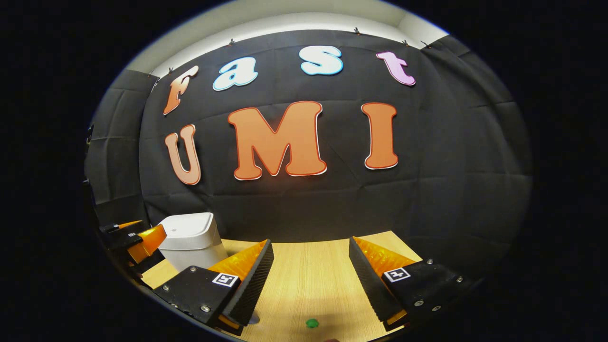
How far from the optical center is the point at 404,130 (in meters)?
0.527

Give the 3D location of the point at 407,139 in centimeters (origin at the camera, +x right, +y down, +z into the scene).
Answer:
(44.1, -17.2, 53.5)

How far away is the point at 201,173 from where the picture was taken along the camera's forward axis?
0.569 metres

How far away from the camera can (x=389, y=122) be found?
0.517m

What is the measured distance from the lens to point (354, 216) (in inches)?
24.12

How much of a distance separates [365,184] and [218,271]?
23.19 inches

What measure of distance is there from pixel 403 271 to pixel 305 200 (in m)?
0.543

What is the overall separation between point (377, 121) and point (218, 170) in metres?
0.681

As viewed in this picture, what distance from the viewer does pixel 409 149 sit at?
1.785 ft

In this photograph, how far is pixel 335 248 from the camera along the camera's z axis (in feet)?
1.893

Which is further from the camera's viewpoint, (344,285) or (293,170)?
(293,170)

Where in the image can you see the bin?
(190,240)

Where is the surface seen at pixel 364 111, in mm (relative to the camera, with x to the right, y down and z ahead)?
(229, -275, 512)

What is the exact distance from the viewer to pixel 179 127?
1.657 ft

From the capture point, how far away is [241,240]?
2.109ft

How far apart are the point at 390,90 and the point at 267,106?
1.723 feet

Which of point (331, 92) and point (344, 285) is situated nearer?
point (344, 285)
